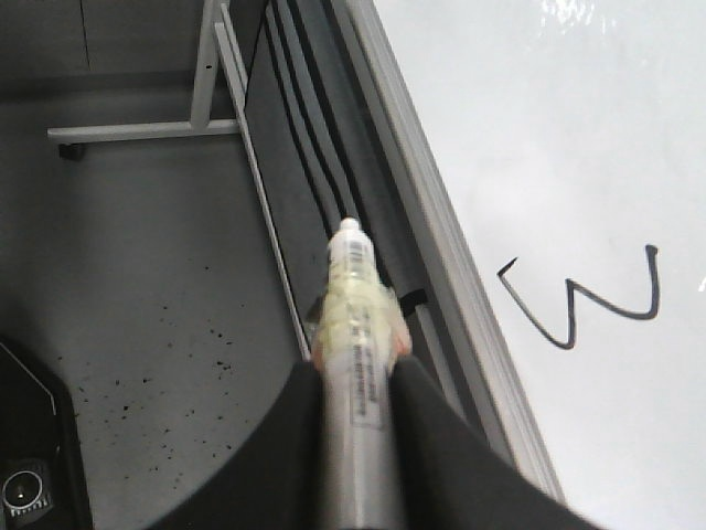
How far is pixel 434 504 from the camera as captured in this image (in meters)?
0.067

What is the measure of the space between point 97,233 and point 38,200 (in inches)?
5.05

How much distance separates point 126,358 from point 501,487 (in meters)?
1.062

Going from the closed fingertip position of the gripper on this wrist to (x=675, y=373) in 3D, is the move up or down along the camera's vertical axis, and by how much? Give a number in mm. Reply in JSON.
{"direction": "down", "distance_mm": 25}

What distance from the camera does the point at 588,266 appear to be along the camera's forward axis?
28.6 centimetres

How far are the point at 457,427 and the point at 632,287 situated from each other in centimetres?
22.5

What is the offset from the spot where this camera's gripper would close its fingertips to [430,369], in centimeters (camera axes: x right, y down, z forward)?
(6.0, 6.4, 32.8)

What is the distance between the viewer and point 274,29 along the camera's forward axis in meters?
0.606

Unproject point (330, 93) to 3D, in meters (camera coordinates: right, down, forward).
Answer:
(-0.025, -0.148, 0.502)

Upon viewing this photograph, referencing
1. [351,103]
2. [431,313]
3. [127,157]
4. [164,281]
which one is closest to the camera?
[431,313]

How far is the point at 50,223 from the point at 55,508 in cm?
54.1

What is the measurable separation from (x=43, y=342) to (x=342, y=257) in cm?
101.8

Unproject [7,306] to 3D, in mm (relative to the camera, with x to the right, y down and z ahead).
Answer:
(-634, 96, 986)

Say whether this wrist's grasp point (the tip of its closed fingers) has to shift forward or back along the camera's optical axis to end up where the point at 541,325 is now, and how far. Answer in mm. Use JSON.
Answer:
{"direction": "forward", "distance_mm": 180}

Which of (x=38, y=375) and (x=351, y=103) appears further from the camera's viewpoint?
(x=38, y=375)

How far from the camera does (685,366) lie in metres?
0.258

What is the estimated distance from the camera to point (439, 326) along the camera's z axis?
425mm

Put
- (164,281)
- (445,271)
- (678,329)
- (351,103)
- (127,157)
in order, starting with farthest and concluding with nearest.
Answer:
(127,157)
(164,281)
(351,103)
(445,271)
(678,329)

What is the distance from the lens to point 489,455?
0.078 m

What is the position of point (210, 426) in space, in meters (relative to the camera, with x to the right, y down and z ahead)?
(-0.275, 0.322, 1.012)

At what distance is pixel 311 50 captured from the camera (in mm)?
525

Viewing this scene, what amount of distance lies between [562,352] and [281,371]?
0.866m

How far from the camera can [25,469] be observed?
766 mm

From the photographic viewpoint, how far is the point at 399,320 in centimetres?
13.8

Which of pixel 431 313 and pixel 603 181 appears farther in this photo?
pixel 431 313

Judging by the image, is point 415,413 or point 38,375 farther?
point 38,375

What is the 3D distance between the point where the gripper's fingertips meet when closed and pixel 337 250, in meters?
0.050
